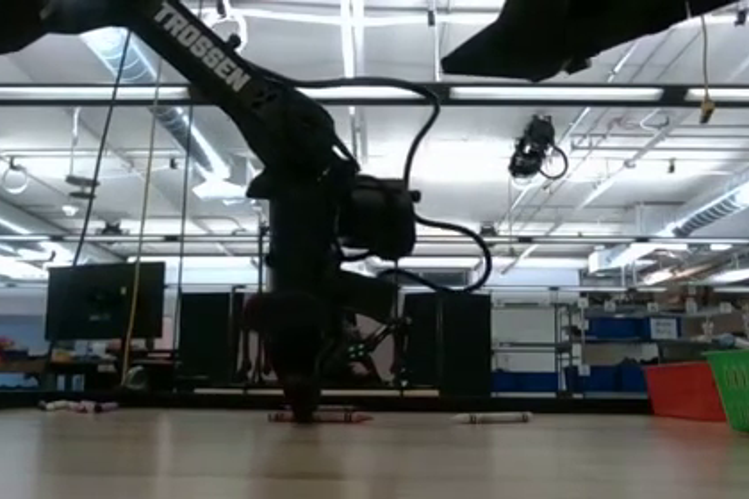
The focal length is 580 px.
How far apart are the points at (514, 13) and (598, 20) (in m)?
0.08
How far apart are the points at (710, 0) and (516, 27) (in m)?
0.12
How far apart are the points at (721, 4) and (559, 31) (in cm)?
11.2
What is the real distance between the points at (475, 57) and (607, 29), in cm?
8.5
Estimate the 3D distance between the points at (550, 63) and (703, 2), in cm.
10.6
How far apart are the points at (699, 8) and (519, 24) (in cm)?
11.8
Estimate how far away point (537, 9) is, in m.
0.31
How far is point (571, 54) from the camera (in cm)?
32.0
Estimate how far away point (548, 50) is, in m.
0.32
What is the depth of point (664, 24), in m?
0.35
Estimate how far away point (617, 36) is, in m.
0.37
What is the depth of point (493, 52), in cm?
39.4
